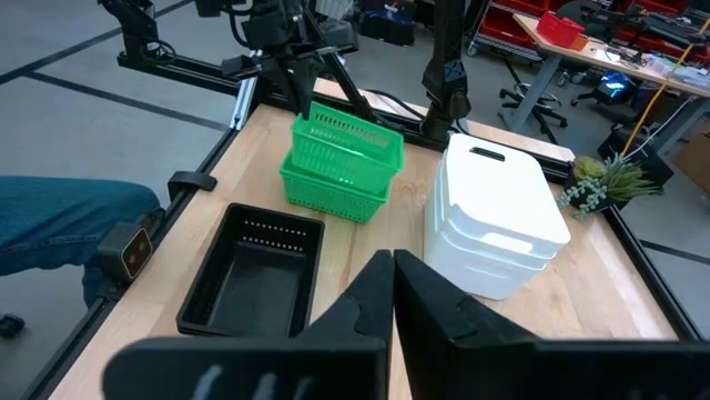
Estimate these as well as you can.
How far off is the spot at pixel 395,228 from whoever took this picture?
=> Around 0.53m.
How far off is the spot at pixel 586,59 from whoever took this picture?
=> Around 2.06m.
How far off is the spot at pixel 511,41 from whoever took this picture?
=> Around 3.76m.
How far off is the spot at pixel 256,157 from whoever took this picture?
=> Around 0.58m.
